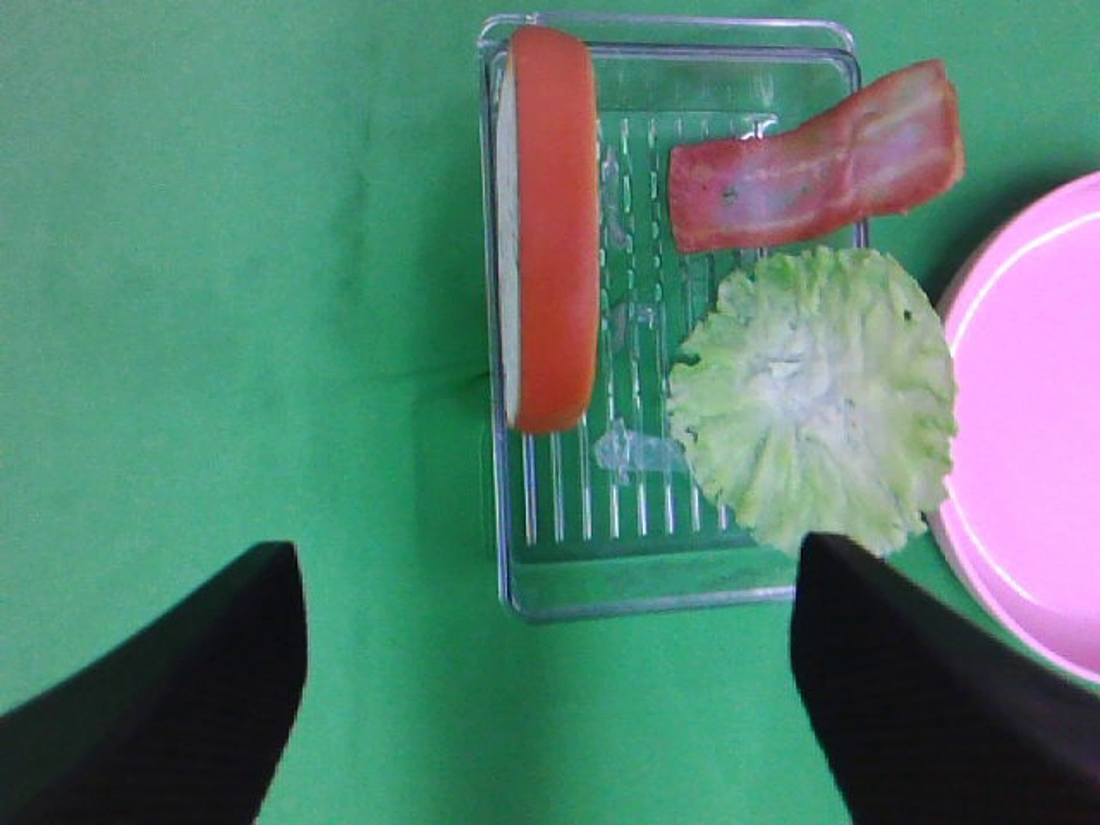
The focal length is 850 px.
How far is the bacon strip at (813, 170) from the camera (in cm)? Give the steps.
Real size ≈ 10.6 cm
Edge pixels: (673, 219), (957, 121)
Size in pixels = √((957 − 673)² + (219 − 121)²) = 300 px
Distance from the camera = focal length × real size / size in pixels = 850 × 10.6 / 300 = 30.0 cm
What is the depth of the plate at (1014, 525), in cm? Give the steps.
Real size ≈ 16.0 cm
Edge pixels: (1014, 217), (1014, 633)
Size in pixels = 633 − 217 = 416 px
Distance from the camera = focal length × real size / size in pixels = 850 × 16.0 / 416 = 32.7 cm
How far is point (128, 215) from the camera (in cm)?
30.7
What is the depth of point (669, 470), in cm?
33.6
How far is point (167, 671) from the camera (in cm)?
8.3
